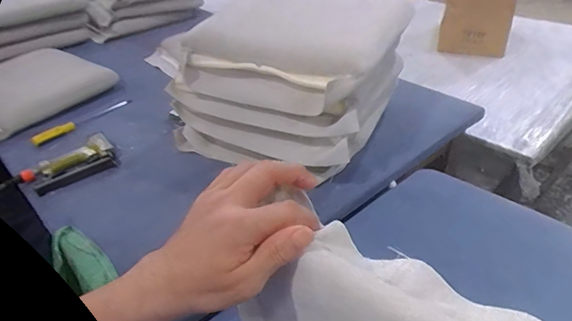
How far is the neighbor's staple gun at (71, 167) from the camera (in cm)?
104.3
